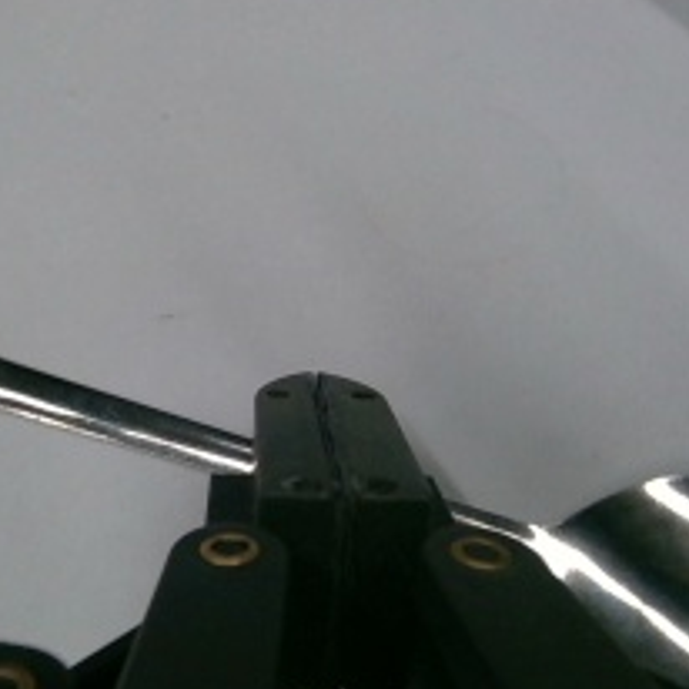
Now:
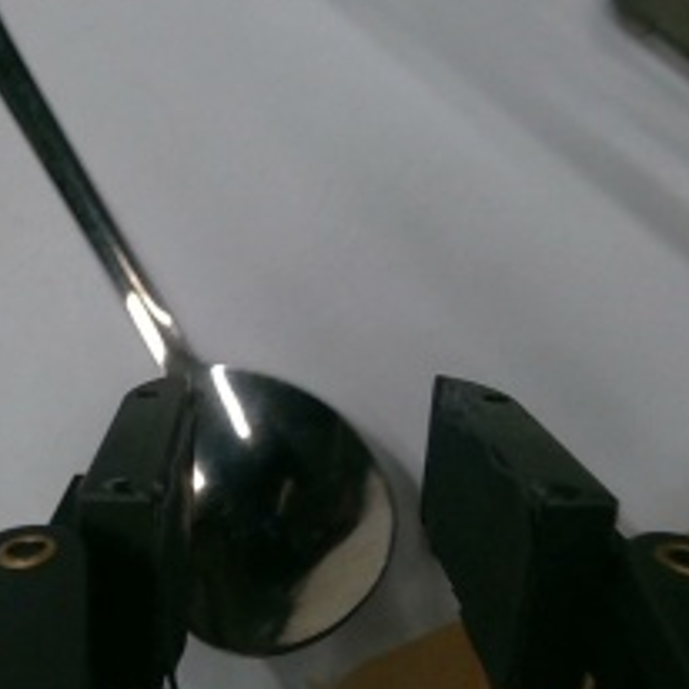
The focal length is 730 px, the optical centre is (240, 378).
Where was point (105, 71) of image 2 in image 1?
[481, 101]
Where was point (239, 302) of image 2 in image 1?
[672, 363]
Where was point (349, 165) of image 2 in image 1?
out of view
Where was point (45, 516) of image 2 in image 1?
hidden
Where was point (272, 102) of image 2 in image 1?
[677, 152]
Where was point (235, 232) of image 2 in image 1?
[656, 286]
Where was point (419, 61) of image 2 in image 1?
out of view
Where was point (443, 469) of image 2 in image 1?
on the gripper
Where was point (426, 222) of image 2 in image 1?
out of view
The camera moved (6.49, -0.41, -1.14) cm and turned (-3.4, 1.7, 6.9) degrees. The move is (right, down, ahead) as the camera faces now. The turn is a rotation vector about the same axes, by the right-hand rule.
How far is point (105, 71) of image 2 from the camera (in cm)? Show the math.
Match in image 1: (481, 101)
Lens distortion: small
Without the rotation = (481, 101) rotated by (3.4, -1.7, -6.9) degrees = (425, 27)
Parallax in x = 425 - 105 = 320 px
Pixels from centre = 425 - 240 = 185 px
Depth = (focal length * move right - pixels from centre * move ahead) / parallax = (730 * 6.49 - 185 * (-1.14)) / 320 = (4737.7 - (-210.9)) / 320 = 4948.6 / 320 = 15.5 cm
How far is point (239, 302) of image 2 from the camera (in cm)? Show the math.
Match in image 1: (672, 363)
Lens distortion: small
Without the rotation = (672, 363) rotated by (3.4, -1.7, -6.9) degrees = (638, 270)
Parallax in x = 638 - 239 = 399 px
Pixels from centre = 638 - 240 = 398 px
Depth = (focal length * move right - pixels from centre * move ahead) / parallax = (730 * 6.49 - 398 * (-1.14)) / 399 = (4737.7 - (-453.72)) / 399 = 5191.42 / 399 = 13.0 cm
